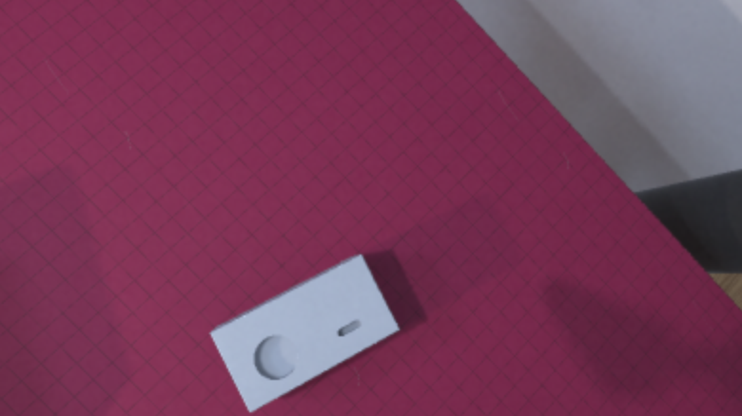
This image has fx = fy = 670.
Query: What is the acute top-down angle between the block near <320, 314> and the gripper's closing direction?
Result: 28°
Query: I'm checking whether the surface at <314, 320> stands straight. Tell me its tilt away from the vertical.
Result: 90°
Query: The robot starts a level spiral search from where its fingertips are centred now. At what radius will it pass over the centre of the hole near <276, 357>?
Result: 0.02 meters
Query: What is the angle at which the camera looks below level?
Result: 80°
